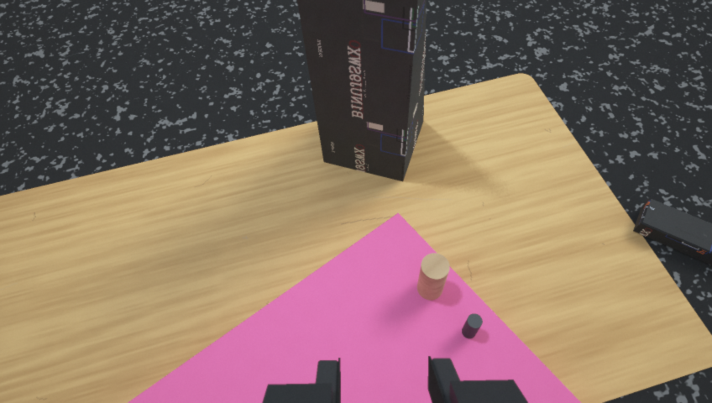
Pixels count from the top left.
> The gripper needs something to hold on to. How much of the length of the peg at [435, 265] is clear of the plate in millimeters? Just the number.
28
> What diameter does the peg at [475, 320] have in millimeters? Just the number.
7
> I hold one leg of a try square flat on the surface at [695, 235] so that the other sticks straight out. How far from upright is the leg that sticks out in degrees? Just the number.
0
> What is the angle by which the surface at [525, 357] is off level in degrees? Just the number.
0
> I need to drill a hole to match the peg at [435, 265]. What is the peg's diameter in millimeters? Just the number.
14
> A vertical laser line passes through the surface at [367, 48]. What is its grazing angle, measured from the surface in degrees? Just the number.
0
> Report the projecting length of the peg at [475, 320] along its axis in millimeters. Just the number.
18
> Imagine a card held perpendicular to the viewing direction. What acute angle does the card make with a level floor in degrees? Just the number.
32
